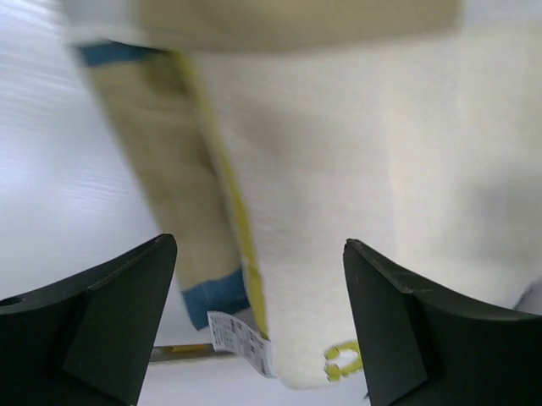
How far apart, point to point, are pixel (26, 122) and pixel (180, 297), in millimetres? 179 mm
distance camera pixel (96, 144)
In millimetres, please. 216 mm
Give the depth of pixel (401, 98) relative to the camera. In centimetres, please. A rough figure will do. 20 cm
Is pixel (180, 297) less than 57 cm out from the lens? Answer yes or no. yes
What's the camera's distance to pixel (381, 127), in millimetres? 201 mm
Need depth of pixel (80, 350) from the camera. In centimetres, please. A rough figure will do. 8 cm
